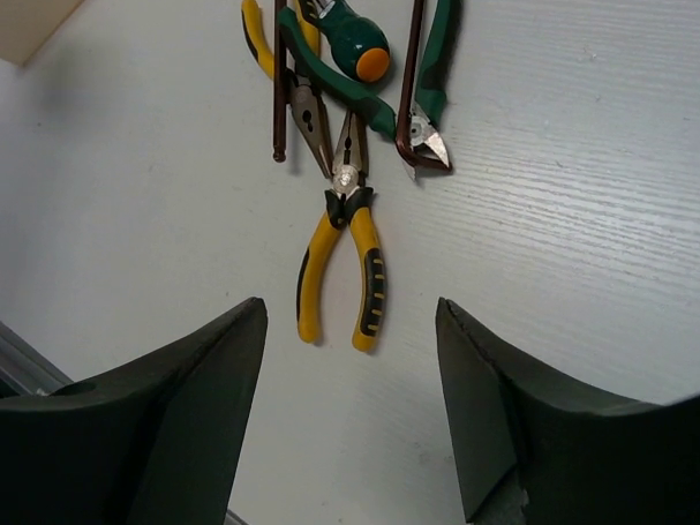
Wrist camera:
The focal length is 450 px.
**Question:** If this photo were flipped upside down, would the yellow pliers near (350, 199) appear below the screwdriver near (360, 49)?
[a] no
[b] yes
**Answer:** [a] no

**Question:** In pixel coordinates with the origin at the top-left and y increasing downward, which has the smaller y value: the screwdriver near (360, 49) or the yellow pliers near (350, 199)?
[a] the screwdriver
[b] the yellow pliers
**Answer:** [a] the screwdriver

